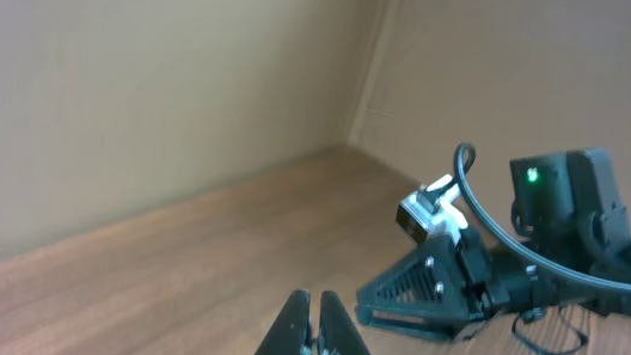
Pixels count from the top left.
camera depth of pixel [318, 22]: 74.9 cm
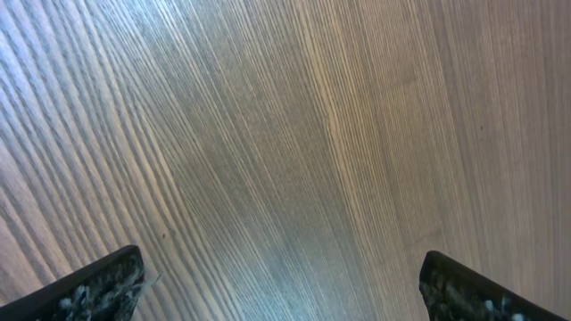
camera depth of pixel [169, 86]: 19.1 cm
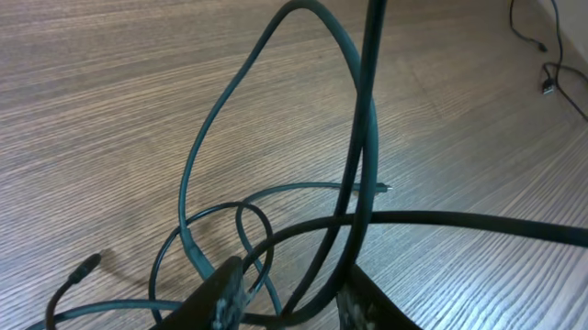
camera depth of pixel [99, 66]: 22.8 cm
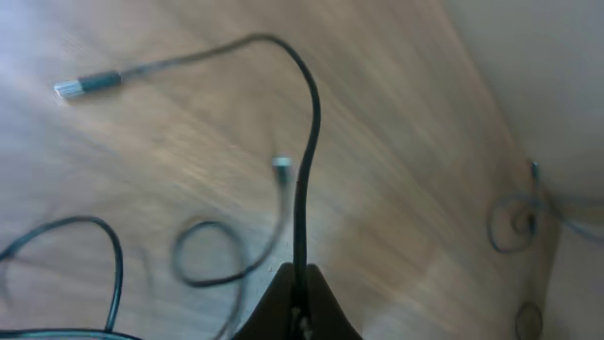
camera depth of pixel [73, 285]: 19.1 cm
